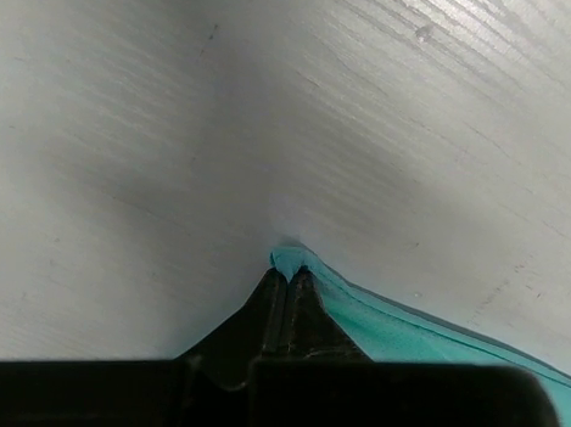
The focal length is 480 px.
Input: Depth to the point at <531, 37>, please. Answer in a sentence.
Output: From the viewpoint of this photo, the point at <531, 37> is 11.3 cm away.
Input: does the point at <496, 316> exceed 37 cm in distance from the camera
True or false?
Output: False.
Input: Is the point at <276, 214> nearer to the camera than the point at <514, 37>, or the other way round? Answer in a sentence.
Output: Comparing the point at <514, 37> with the point at <276, 214>, the nearer to the camera is the point at <514, 37>.
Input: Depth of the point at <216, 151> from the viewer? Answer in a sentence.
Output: In this image, the depth of the point at <216, 151> is roughly 12.9 cm.
